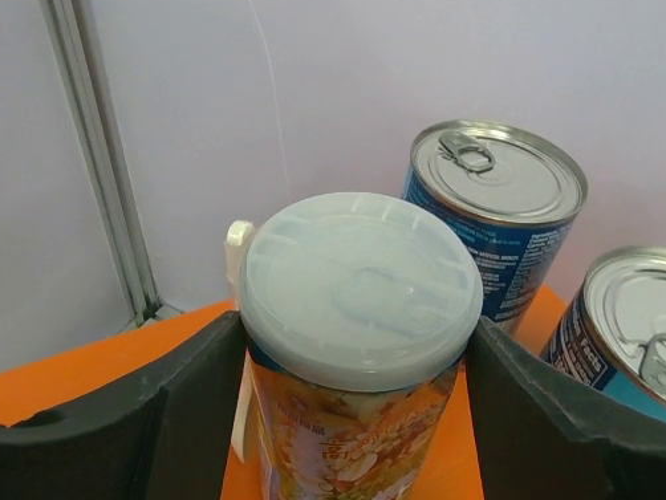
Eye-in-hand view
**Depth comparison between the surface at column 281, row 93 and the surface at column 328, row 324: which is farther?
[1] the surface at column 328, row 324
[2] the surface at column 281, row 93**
[2]

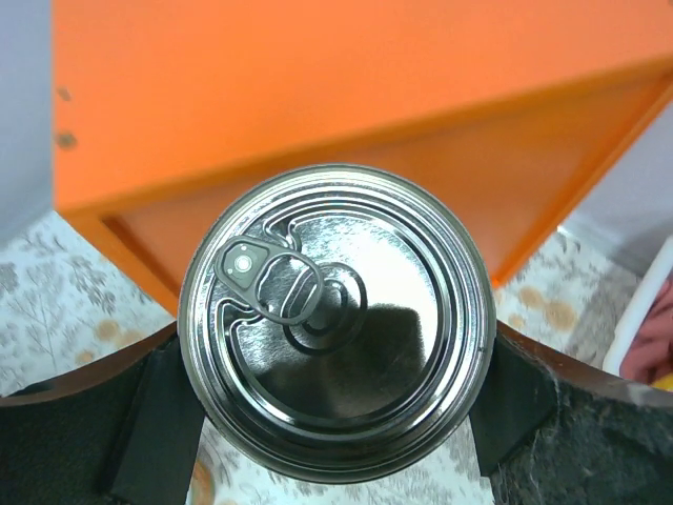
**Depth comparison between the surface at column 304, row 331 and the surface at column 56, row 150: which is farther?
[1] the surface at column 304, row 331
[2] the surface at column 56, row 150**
[2]

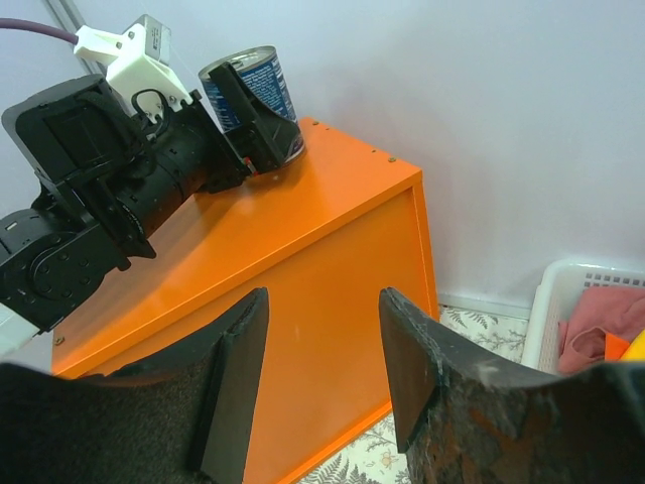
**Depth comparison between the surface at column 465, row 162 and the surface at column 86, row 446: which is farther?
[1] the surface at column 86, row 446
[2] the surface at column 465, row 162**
[2]

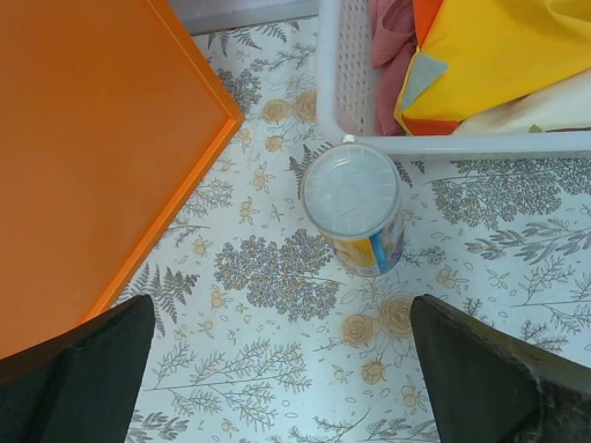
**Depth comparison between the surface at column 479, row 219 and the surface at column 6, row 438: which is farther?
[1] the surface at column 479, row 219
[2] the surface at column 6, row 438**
[1]

